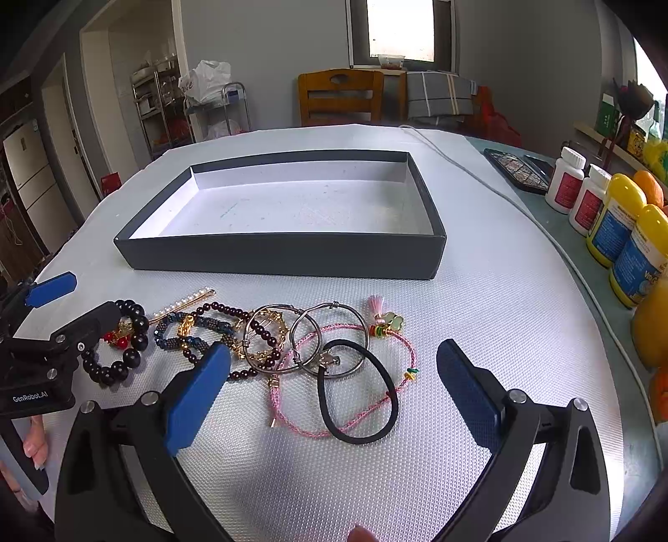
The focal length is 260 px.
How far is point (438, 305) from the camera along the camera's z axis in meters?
0.166

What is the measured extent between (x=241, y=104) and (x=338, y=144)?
99.5 cm

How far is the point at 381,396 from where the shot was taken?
126 mm

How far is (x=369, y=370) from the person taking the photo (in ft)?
0.451

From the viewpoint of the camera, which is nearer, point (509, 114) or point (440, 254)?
point (440, 254)

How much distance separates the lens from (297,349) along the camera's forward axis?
0.148 metres

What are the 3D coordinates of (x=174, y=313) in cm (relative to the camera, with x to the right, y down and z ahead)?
(-11.8, 3.0, 16.6)

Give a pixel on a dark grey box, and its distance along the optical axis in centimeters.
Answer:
(288, 254), 17.6 centimeters

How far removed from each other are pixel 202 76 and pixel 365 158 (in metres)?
1.108

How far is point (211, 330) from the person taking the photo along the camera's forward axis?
0.161m

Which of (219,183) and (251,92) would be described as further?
(251,92)

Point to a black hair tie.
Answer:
(386, 377)

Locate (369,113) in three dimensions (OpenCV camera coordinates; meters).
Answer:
(0.176, -0.741, 1.014)

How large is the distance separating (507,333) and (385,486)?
125 mm

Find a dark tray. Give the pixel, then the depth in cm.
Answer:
(518, 169), 32.5 cm

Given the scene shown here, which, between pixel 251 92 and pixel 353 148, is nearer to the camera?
pixel 353 148

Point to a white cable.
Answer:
[468,169]

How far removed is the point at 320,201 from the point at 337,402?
0.664 feet

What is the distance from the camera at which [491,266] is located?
18.8 centimetres

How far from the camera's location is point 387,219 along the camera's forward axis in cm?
23.5

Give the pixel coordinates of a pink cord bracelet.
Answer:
[288,411]

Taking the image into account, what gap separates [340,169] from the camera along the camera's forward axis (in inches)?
11.45
